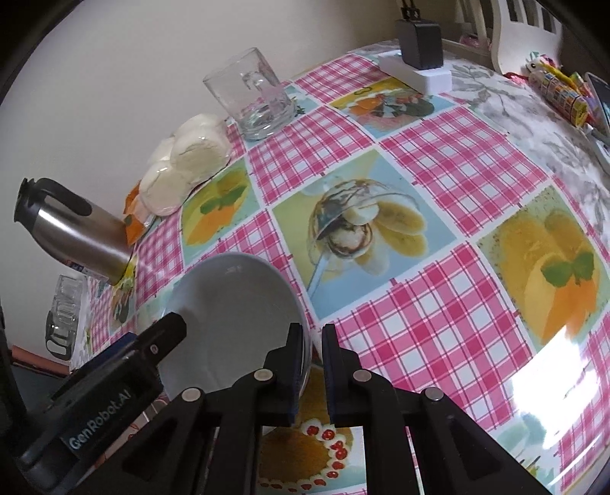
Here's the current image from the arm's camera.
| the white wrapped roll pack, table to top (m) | 0.069 |
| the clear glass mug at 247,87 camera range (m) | 0.203 |
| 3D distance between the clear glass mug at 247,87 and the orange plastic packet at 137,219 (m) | 0.263 |
